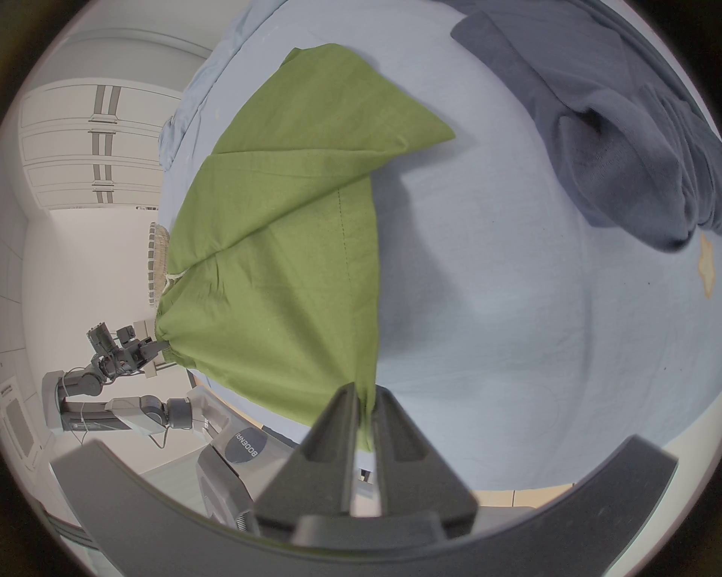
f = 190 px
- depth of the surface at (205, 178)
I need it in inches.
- 6.5 in.
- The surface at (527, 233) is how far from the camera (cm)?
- 6.7 cm.
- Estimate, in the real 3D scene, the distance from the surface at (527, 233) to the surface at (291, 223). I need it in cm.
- 13.6 cm.
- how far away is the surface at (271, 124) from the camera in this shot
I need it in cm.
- 12.7 cm.
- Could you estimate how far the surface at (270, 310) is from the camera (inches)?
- 5.6 in.
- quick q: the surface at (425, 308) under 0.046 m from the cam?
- No.
